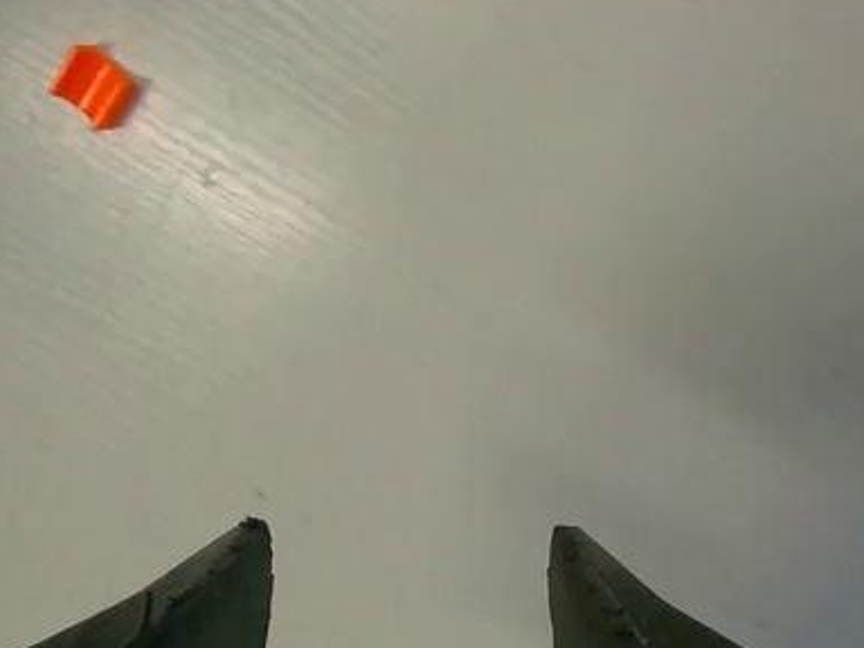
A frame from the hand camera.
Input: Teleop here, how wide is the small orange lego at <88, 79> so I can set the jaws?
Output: around 21 mm
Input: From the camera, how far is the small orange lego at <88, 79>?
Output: around 252 mm
